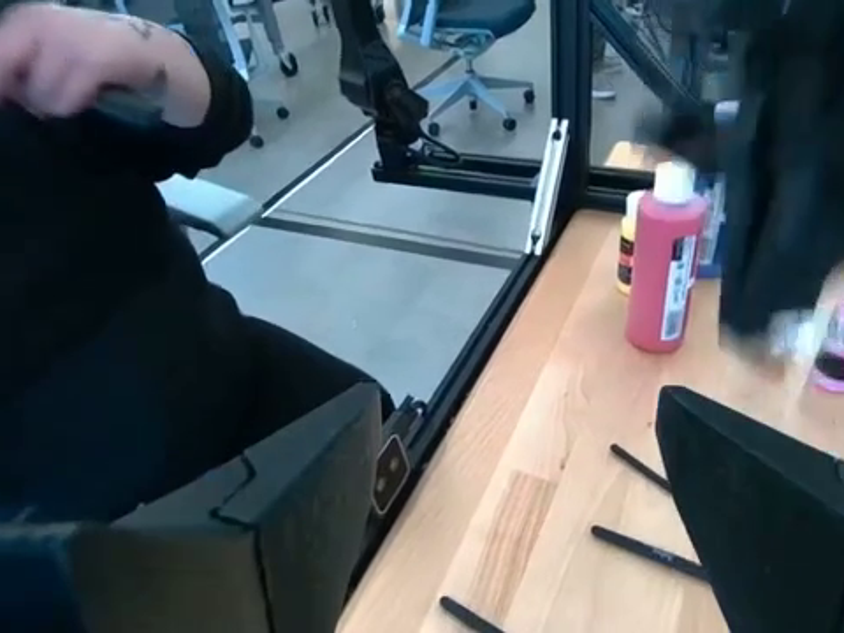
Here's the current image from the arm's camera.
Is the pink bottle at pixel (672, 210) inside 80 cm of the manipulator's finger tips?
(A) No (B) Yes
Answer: B
